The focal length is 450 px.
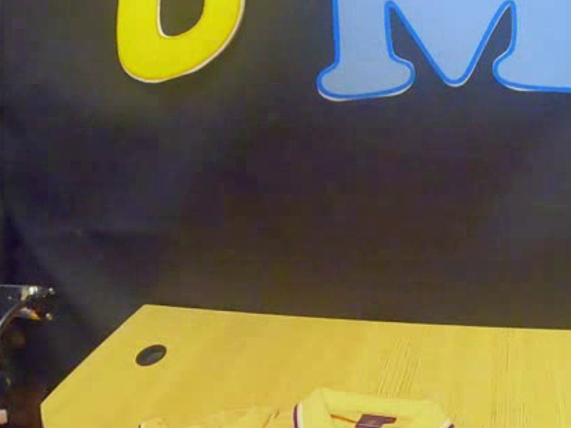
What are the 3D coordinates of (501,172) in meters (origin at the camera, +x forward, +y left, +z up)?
(0.494, -0.257, 0.066)

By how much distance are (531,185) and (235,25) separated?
0.477m

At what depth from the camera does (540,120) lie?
453 millimetres

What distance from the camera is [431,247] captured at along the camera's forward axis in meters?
0.567

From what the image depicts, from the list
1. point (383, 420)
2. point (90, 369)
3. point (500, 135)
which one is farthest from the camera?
point (90, 369)

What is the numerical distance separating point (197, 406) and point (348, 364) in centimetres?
21.3

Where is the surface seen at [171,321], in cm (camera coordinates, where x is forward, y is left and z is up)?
(75.9, 21.3, -20.0)

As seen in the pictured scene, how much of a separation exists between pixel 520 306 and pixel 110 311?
0.802 meters

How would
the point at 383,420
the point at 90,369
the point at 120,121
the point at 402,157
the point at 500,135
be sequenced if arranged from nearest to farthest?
the point at 383,420 → the point at 500,135 → the point at 402,157 → the point at 90,369 → the point at 120,121

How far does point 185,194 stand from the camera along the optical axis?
710 millimetres

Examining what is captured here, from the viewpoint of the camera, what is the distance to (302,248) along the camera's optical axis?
25.71 inches

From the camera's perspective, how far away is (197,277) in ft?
2.478

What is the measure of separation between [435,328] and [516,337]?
121 millimetres

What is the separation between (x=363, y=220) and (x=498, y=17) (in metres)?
0.350

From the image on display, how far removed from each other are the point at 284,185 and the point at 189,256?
234mm

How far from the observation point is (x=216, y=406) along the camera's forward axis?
1.657ft

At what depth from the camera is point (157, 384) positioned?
0.574 metres

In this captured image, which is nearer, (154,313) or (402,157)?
(402,157)

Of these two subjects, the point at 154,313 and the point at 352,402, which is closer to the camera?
the point at 352,402

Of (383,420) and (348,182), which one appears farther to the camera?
(348,182)

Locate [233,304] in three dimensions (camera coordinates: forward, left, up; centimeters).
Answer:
(74.4, 9.4, -16.9)

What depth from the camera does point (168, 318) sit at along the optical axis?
767mm

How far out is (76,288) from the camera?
0.921 meters
